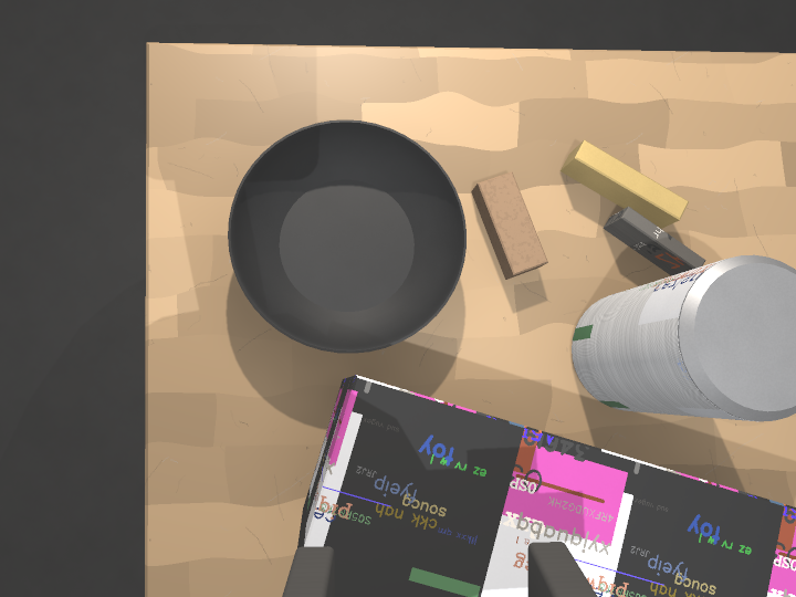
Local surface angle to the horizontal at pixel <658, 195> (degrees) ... 0 deg
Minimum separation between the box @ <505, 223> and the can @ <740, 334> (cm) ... 4 cm
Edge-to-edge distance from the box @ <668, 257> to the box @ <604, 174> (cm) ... 1 cm
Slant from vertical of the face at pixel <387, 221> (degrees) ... 90 deg
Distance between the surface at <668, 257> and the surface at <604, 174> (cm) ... 6 cm
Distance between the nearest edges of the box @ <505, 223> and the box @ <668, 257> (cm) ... 4 cm
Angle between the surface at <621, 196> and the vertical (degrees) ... 0 deg
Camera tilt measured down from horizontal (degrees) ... 80 deg
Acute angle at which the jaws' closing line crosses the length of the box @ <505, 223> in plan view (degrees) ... 70 deg
